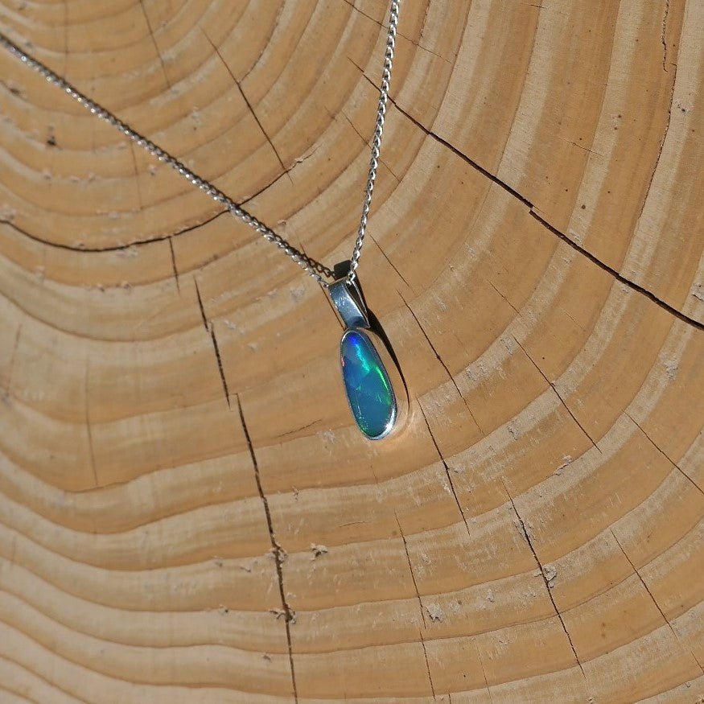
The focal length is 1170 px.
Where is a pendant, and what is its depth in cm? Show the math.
Location: (367, 368)
Edge pixels: (341, 279), (386, 435)
Size in pixels = √((386 − 341)² + (435 − 279)²) = 162 px
Actual size ≈ 2.3 cm
Distance = focal length × actual size ÷ size in pixels = 1170 × 2.3 ÷ 162 = 16.6 cm
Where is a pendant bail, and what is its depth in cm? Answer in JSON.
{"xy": [349, 303], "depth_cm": 16.8}
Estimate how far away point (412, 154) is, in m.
0.165
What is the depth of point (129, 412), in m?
0.182
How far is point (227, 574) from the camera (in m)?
0.174
